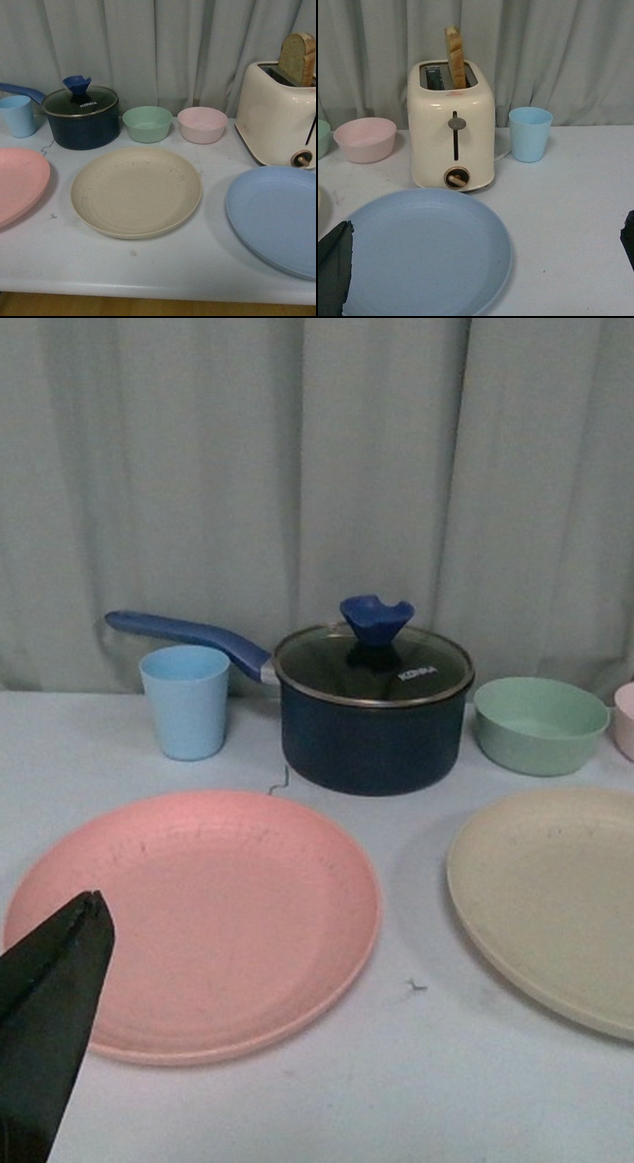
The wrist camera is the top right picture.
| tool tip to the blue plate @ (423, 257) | 337 mm |
